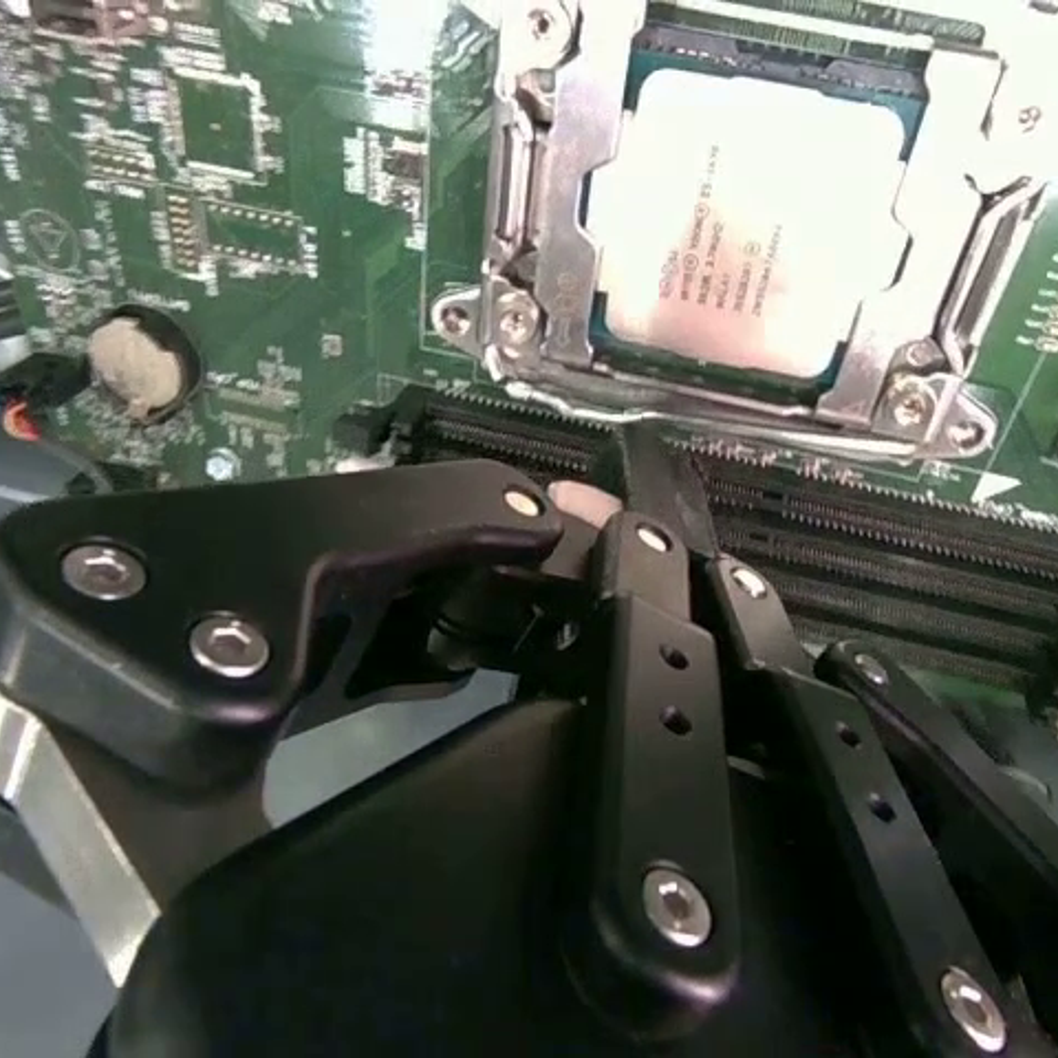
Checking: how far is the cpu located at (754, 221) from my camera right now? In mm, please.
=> 134 mm
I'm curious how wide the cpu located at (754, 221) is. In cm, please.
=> 5 cm
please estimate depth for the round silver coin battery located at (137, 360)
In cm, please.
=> 18 cm
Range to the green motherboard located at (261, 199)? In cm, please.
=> 16 cm
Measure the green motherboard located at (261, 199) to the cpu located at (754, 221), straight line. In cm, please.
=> 9 cm
